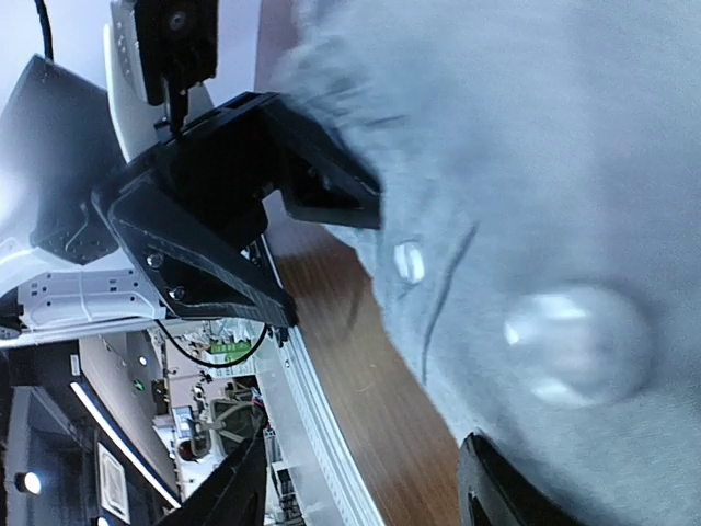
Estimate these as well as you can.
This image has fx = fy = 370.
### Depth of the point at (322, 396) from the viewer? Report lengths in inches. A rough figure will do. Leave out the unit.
14

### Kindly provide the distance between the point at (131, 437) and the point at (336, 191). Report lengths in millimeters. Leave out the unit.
5216

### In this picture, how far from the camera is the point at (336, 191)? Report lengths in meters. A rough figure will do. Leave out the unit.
0.17

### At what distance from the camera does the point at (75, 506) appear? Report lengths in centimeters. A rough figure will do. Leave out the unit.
260

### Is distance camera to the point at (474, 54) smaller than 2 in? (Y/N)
N

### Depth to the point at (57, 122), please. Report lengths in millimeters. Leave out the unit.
139

